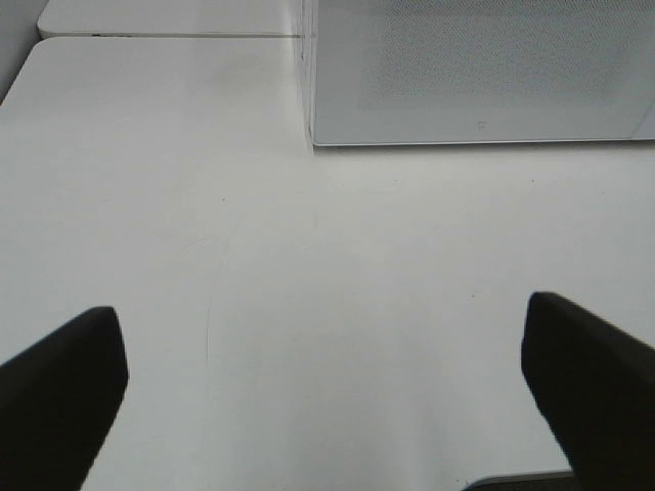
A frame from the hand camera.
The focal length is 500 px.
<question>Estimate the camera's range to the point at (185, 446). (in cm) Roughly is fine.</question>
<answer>34 centimetres</answer>
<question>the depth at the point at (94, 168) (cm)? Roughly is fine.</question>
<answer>51 centimetres</answer>
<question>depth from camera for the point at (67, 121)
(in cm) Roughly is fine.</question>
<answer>56 centimetres</answer>
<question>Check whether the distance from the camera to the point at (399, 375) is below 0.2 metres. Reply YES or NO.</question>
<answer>NO</answer>
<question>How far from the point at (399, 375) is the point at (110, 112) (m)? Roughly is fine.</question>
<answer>0.43 metres</answer>
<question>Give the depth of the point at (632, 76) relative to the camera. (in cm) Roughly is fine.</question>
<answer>49 centimetres</answer>
